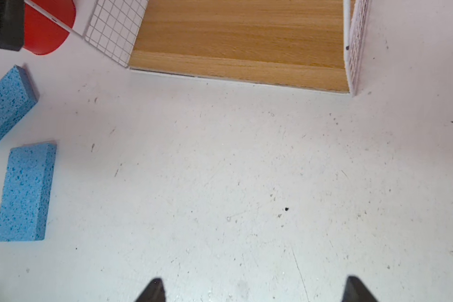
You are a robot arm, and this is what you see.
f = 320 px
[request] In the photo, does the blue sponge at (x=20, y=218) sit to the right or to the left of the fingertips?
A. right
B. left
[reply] B
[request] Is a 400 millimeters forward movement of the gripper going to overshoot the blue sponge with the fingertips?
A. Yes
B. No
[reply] A
